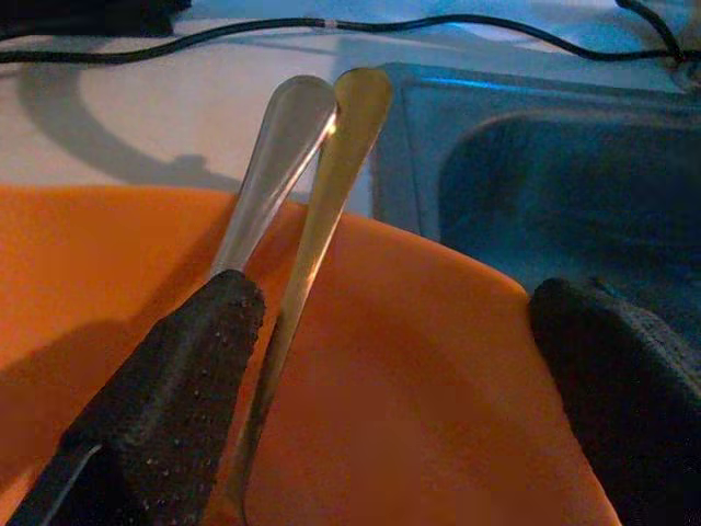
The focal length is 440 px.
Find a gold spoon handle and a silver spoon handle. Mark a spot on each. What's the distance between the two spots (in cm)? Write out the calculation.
Gold spoon handle: at (330, 164), depth ≈ 10.9 cm
Silver spoon handle: at (276, 153), depth ≈ 11.0 cm
Difference across the image ≈ 1.4 cm
Depth difference = 11.0 - 10.9 = 0.1 cm
Total distance = sqrt(difference across the image^2 + depth difference^2) = sqrt(1.4^2 + 0.1^2) = 1.4 cm
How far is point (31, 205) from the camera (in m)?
0.10
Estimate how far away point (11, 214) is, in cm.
10.4
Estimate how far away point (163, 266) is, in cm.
11.2
